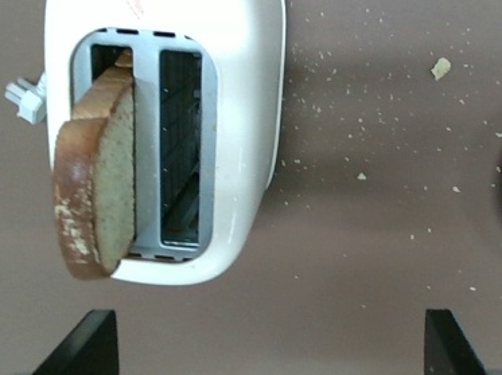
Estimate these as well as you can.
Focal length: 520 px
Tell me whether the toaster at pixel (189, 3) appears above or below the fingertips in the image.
above
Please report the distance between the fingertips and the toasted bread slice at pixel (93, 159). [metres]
0.138 metres
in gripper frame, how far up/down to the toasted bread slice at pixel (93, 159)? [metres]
0.037 metres up
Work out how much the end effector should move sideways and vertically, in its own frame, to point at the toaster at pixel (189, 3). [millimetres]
56 millimetres left and 118 millimetres up
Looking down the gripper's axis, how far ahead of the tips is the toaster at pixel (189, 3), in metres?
0.141 metres
